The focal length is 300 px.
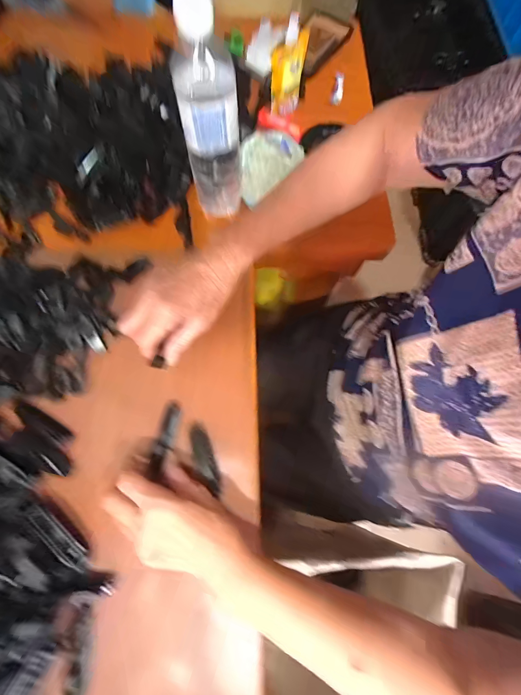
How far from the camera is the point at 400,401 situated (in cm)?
29.9

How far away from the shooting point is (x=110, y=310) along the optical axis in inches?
15.14

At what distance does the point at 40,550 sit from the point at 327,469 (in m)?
0.34

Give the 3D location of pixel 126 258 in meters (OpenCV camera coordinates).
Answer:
(-0.178, -0.118, 0.401)

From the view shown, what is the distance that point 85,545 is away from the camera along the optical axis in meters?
0.31

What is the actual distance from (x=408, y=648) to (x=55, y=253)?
553 millimetres

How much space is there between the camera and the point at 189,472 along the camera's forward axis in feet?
1.08

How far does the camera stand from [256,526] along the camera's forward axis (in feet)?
1.07

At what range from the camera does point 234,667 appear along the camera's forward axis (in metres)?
0.30

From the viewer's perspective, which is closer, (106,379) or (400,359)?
(400,359)

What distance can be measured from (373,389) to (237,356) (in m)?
0.16

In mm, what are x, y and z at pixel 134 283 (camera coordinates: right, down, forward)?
(-166, -85, 398)

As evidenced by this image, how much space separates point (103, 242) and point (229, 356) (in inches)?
9.12

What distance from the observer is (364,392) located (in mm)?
350

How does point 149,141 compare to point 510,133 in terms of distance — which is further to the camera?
point 149,141

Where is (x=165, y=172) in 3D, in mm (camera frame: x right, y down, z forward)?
(-129, -237, 409)

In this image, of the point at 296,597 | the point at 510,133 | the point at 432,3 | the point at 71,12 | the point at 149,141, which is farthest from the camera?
the point at 432,3

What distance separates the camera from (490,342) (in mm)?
217

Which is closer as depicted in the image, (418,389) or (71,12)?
(418,389)

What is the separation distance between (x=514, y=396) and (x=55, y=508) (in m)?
0.42

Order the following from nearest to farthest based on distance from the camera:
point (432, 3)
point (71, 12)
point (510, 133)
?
point (510, 133) → point (71, 12) → point (432, 3)

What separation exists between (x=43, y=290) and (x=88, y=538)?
0.948 ft

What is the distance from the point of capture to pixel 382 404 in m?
0.32
